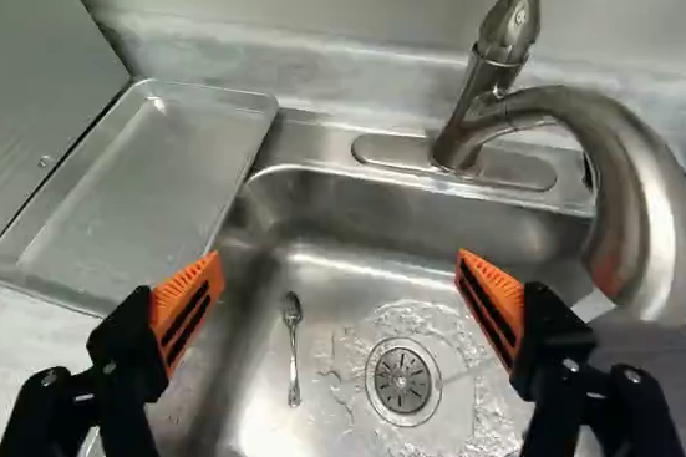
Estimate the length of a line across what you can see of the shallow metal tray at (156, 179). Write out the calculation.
Real size ≈ 32.9 cm
Edges: (53, 302), (233, 89)
Size in pixels = √((233 − 53)² + (302 − 89)²) = 279 px
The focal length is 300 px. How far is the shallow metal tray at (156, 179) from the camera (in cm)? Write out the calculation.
Distance = focal length × real size / size in pixels = 300 × 32.9 / 279 = 35.4 cm
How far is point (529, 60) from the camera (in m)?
0.367
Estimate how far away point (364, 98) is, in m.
0.438
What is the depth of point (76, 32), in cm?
35.9
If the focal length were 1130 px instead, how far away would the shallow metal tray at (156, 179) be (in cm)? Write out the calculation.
Distance = focal length × real size / size in pixels = 1130 × 32.9 / 279 = 133.3 cm
